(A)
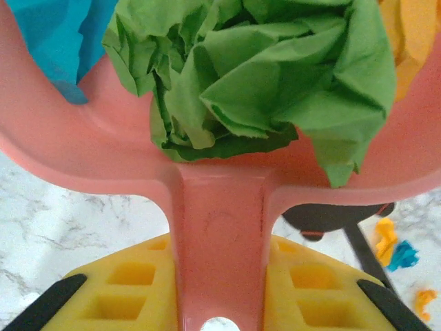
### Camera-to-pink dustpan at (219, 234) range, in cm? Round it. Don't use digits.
seven centimetres

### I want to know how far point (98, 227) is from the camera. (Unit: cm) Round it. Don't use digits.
thirty-five centimetres

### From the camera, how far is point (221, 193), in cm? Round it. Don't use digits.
seven centimetres

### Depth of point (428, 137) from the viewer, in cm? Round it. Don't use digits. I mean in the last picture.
seven centimetres

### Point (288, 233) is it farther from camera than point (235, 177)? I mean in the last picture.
yes

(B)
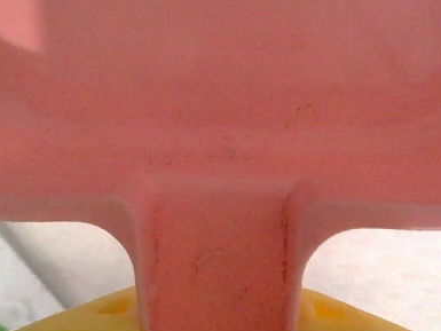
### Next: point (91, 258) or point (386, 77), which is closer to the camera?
point (386, 77)

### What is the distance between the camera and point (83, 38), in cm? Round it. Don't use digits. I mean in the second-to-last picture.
eight centimetres

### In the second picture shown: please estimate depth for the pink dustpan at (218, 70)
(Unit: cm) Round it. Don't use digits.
nine centimetres

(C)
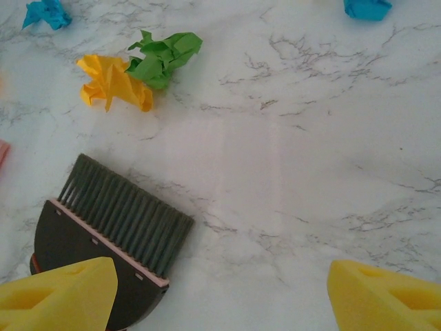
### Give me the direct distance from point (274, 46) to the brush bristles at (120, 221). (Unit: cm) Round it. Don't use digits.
twenty centimetres

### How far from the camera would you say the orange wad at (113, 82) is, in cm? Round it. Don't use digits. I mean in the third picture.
twenty-six centimetres

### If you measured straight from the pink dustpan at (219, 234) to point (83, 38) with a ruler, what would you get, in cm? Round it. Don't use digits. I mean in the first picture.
seven centimetres

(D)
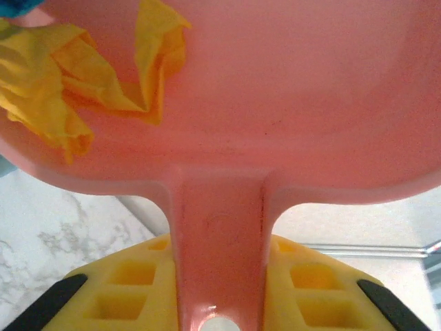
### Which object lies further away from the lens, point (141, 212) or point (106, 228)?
point (141, 212)

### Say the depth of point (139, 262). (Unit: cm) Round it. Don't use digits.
seven centimetres

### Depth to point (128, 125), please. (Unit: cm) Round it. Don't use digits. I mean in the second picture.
nine centimetres

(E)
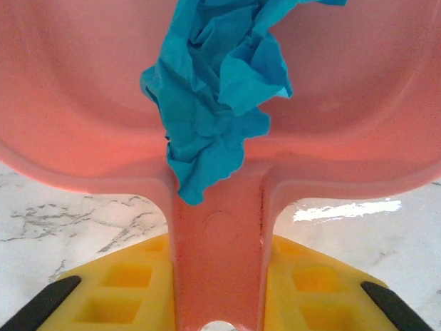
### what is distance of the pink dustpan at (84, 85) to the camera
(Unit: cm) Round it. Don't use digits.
nine centimetres

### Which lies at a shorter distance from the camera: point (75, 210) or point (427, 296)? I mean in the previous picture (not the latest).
point (75, 210)

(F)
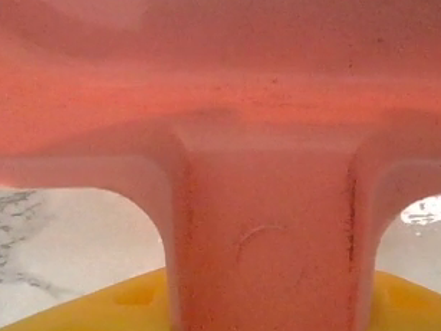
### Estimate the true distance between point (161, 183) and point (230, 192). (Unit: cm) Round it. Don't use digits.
one centimetre

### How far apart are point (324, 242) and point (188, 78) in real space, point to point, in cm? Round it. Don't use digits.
four centimetres

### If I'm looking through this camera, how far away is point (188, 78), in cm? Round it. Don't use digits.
ten centimetres

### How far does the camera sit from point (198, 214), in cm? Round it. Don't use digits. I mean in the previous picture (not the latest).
seven centimetres

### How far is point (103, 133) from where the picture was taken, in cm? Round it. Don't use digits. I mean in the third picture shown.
twenty-nine centimetres

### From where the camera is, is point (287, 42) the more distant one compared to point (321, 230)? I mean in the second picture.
yes

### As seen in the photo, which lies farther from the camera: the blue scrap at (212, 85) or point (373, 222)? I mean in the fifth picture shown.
point (373, 222)

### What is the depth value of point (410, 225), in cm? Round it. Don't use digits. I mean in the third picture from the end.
seventy-three centimetres

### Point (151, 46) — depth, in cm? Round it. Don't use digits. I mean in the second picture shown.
nine centimetres

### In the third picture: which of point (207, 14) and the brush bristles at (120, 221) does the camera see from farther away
point (207, 14)

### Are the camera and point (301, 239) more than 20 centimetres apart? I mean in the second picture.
no

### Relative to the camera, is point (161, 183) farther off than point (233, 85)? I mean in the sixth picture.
no

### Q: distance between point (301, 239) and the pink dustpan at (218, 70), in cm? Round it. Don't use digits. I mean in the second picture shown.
four centimetres

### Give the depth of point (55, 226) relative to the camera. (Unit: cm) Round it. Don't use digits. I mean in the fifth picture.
eleven centimetres

